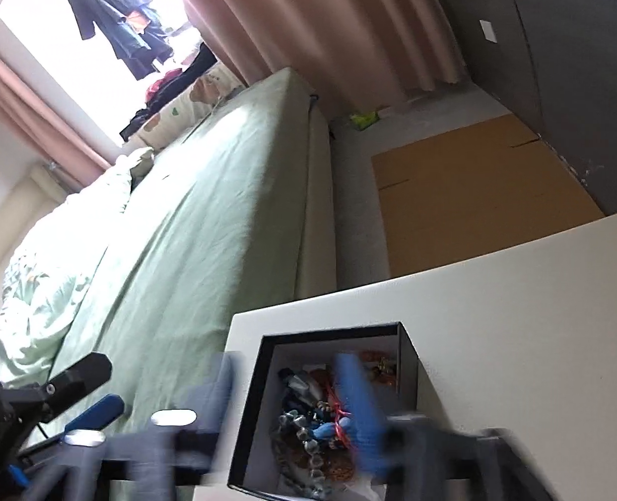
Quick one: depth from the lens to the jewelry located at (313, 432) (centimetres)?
16.5
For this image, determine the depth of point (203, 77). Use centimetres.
139.4
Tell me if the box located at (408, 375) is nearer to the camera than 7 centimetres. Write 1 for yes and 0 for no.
0
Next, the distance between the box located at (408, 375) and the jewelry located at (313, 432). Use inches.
2.7
